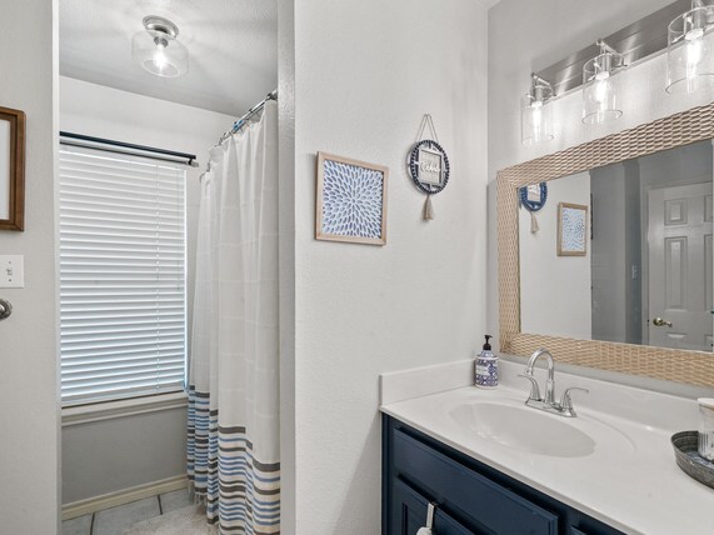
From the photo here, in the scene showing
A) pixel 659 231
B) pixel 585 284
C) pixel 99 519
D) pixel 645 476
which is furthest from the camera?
pixel 99 519

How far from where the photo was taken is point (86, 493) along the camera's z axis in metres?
2.15

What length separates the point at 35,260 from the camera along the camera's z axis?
127 centimetres

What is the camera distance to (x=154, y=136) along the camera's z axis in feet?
7.77

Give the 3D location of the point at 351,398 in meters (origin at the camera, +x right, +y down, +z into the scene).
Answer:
(-0.01, 0.45, 1.31)

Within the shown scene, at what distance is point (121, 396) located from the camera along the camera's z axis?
7.40ft

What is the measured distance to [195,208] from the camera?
97.7 inches

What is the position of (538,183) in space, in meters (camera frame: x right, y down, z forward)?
(0.73, -0.34, 1.49)

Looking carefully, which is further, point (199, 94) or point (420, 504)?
point (199, 94)

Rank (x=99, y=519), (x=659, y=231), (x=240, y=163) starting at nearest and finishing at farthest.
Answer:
(x=659, y=231), (x=240, y=163), (x=99, y=519)

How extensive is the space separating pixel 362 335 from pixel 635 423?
909mm

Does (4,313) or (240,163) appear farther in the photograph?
(240,163)

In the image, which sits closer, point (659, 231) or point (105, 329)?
point (659, 231)

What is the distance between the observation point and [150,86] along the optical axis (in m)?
2.24

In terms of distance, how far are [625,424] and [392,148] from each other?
120 cm

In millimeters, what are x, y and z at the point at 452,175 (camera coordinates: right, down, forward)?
(402, -387, 1579)

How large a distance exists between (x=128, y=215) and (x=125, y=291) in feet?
1.47

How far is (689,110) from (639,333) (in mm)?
685

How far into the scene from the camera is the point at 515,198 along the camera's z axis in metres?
1.56

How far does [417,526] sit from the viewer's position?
3.90ft

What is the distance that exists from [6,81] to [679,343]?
2218 mm

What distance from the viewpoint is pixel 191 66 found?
204 centimetres

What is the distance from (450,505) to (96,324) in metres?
2.10
